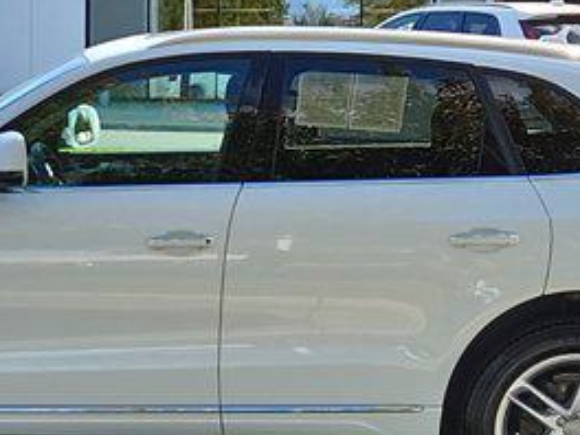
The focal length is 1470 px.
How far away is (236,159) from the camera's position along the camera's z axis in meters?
5.29

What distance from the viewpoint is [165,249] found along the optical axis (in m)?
5.16

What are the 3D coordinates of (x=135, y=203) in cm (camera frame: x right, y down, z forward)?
(-55, -5, 520)

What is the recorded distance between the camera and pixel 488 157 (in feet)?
17.5

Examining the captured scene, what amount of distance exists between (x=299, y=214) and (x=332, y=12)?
27.6 metres

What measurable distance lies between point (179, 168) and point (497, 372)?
1.35 metres

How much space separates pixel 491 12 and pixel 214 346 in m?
10.3

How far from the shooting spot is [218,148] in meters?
5.31

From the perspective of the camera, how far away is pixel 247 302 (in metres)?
5.16

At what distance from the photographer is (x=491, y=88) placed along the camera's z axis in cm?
542

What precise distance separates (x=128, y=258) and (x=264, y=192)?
537 mm

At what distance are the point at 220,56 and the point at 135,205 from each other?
2.20 ft

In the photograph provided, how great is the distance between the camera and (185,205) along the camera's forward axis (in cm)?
519

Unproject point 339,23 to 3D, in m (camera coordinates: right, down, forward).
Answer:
(1.02, -4.08, 31.38)

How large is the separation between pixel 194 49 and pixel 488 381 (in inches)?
63.4

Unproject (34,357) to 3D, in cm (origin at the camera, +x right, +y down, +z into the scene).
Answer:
(-91, 50, 517)

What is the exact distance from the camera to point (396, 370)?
17.1ft

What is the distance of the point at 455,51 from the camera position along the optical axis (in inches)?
215
